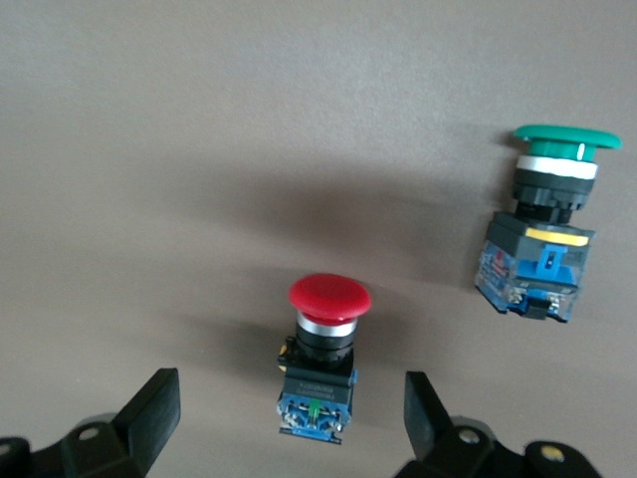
What's the left-right separation from the fingertips to the green cap at (567, 136) in cm? A rough figure will do. Leave out the unit. Positive means right. -> 10
To aim straight at the green cap at (567, 136), how far up or down in the gripper frame should the gripper travel in cm? A rough figure will do. Leave out the unit. Positive means up. -> 10
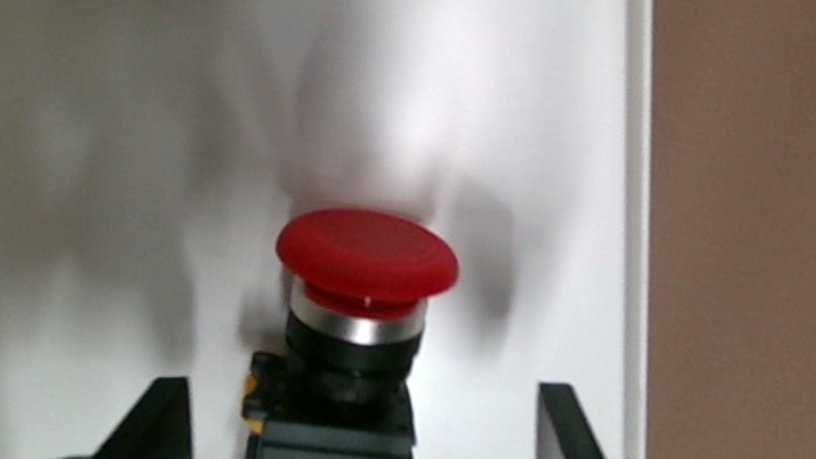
To aim straight at the red button, how far up or down in the gripper frame should the gripper travel in cm? A rough figure will do. Leave out the unit. Count up as positive. -> 4
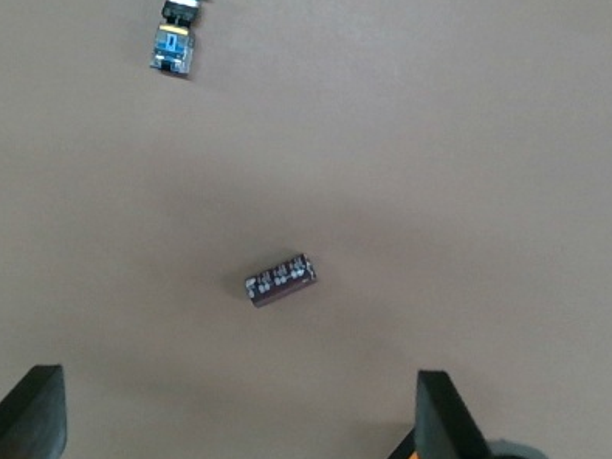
To aim straight at the green button, how far up or down in the gripper frame should the gripper travel in cm? A rough figure will do. Leave out the unit. Count up as positive. -> 14
